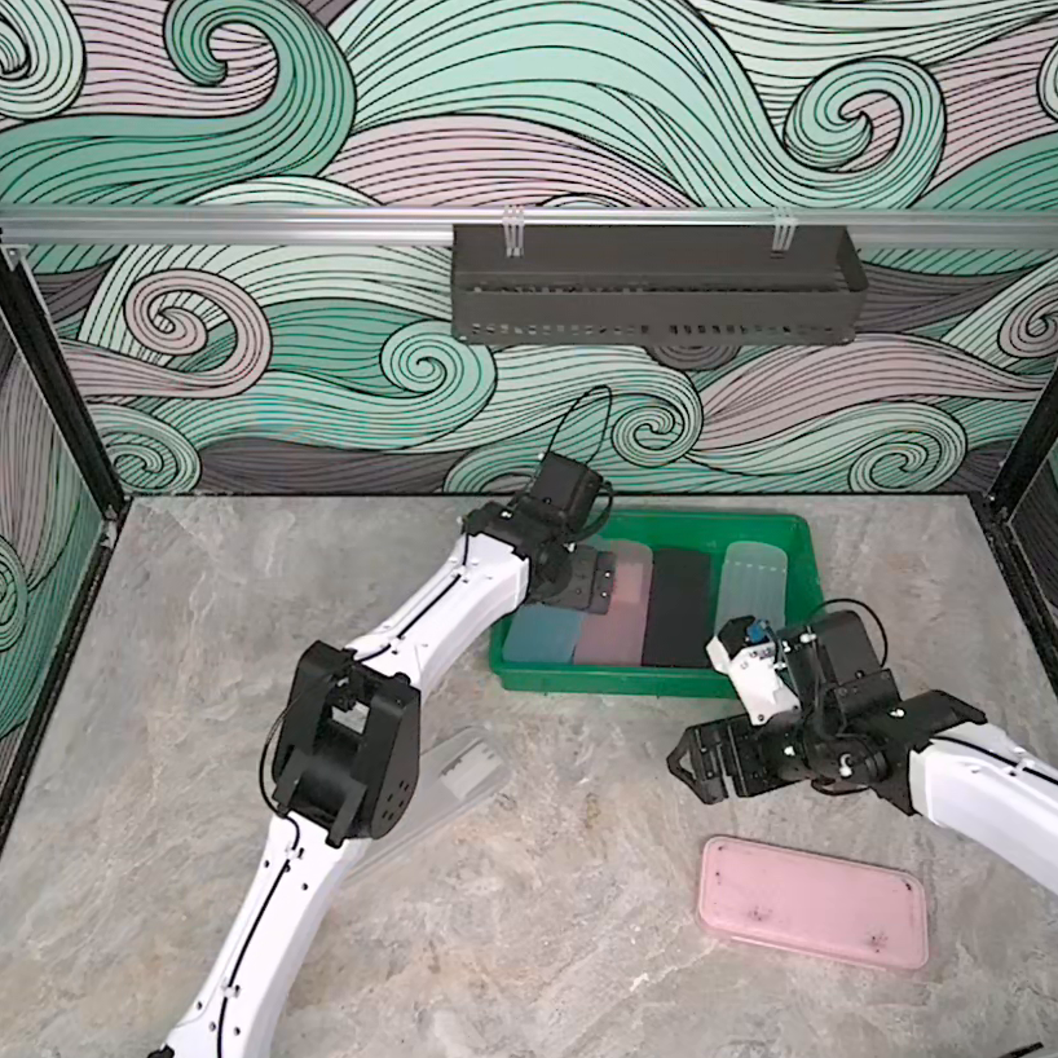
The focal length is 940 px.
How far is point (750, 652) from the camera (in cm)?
80.3
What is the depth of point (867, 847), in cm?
92.9
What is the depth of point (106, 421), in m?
1.182
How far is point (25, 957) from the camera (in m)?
0.858
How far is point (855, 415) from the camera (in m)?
1.184
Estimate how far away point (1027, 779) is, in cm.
55.6
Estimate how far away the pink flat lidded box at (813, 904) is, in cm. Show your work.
True span ≈ 21.4 cm
Edge pixels: (694, 881), (932, 926)
Apparent span = √((932 − 694)² + (926 − 881)²) = 242 px
Depth = focal length × true span ÷ apparent span = 940 × 21.4 ÷ 242 = 83.1 cm
